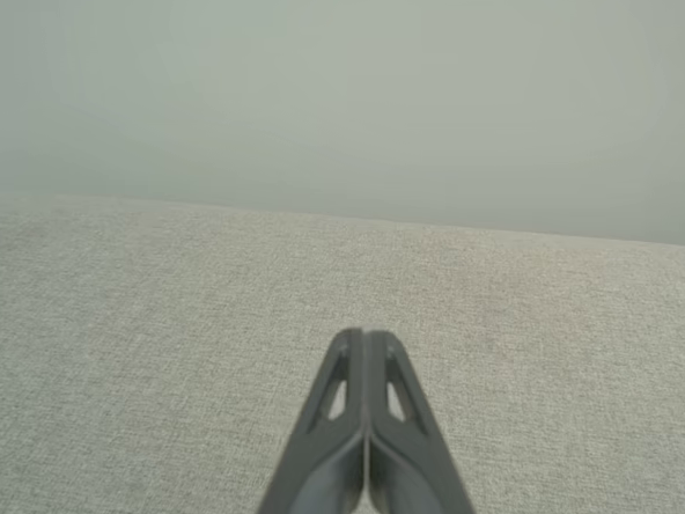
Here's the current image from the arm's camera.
Which is nearer to us in this shot, the surface at (132, 21) or the surface at (588, 251)? Reply in plain English. Answer: Comparing the surface at (132, 21) with the surface at (588, 251), the nearer to the camera is the surface at (588, 251).
How long would a straight line from the surface at (451, 236) to the surface at (242, 316) be? Reply in plain English. Answer: The estimated distance from the surface at (242, 316) to the surface at (451, 236) is 7.5 inches.
Assess if the surface at (242, 316) is at a larger distance from the camera than the surface at (361, 131). Reply YES or NO. Answer: NO
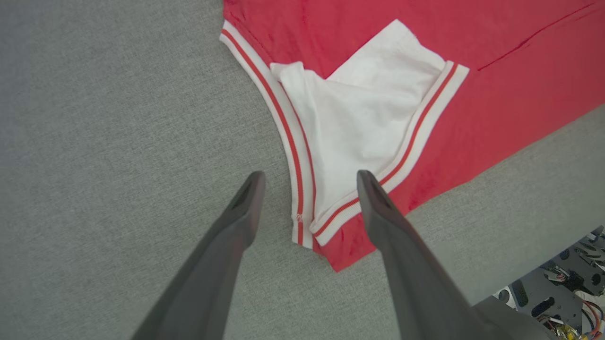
How long would a straight line from the surface at (190, 173) to the surface at (194, 235) be? Reply in plain English. Answer: The estimated distance from the surface at (194, 235) to the surface at (190, 173) is 1.8 inches.
